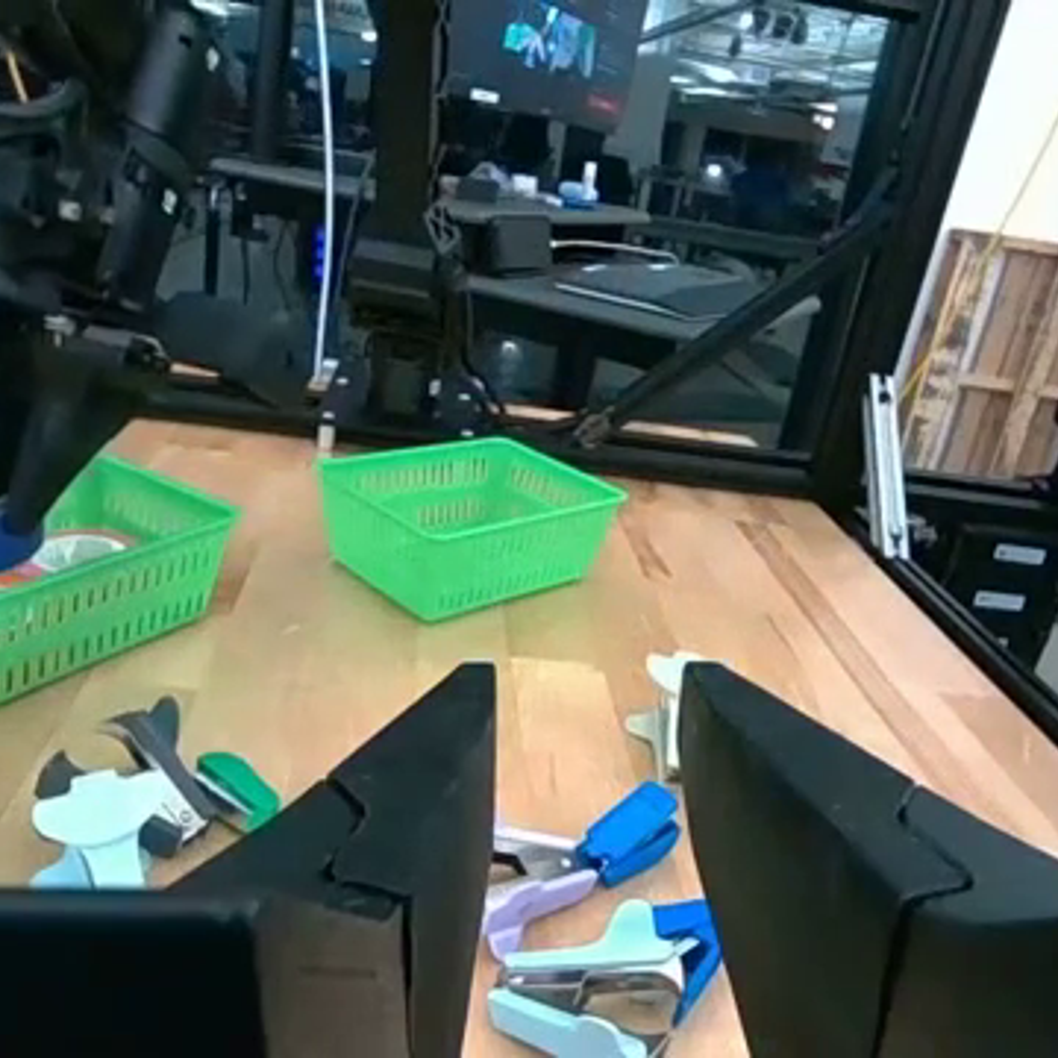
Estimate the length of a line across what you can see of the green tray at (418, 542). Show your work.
True span: about 16.9 cm
Edges: (332, 546), (617, 507)
Span in the image = sqrt((617 - 332)^2 + (546 - 507)^2) = 288 px
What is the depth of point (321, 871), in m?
0.060
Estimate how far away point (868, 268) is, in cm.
72.4
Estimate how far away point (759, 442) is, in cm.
87.2
